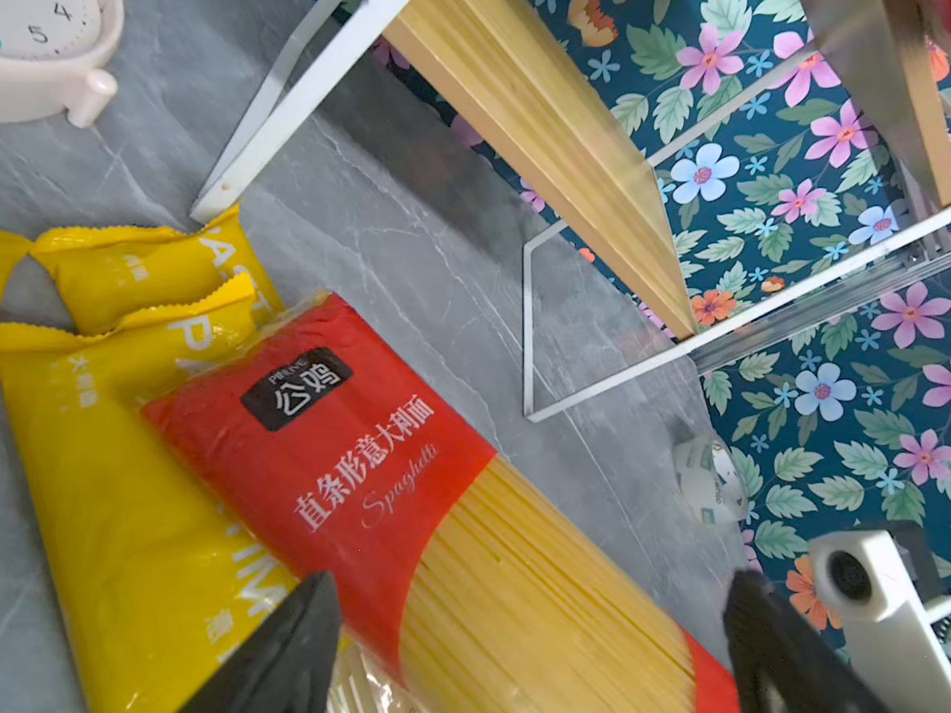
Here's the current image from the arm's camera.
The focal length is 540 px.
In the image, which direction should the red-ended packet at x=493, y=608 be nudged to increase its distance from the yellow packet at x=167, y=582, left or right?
right
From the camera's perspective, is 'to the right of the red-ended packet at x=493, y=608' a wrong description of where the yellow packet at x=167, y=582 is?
yes
